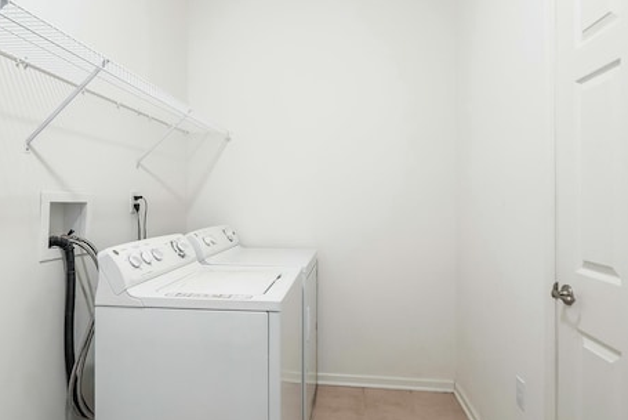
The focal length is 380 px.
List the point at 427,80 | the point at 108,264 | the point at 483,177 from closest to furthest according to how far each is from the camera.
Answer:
the point at 108,264
the point at 483,177
the point at 427,80

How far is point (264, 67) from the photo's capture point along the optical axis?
272 cm

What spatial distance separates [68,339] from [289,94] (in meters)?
1.99

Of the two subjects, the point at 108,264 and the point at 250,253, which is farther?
the point at 250,253

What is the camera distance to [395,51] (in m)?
2.65

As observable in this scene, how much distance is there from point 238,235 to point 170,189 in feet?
1.85

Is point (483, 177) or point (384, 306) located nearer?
point (483, 177)

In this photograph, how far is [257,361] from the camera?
1285 millimetres

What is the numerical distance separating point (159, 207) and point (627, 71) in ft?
7.22

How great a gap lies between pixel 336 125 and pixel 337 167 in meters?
0.30

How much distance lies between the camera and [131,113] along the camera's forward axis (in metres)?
1.97

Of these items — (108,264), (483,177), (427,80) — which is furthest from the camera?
(427,80)

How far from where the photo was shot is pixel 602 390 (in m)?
1.25

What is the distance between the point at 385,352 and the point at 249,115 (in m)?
1.92

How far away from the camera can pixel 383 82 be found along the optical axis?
266cm

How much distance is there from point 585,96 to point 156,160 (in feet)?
6.85

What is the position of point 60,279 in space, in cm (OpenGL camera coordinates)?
(-99, -27, -146)

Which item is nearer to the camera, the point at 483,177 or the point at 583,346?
the point at 583,346

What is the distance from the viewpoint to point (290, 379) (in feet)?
4.95

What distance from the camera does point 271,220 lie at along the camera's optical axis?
2.72 meters

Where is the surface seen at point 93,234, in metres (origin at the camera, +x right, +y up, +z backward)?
(-0.98, -0.11, -1.65)

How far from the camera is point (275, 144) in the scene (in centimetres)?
272

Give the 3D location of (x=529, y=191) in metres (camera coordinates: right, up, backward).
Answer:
(0.88, 0.08, -1.61)
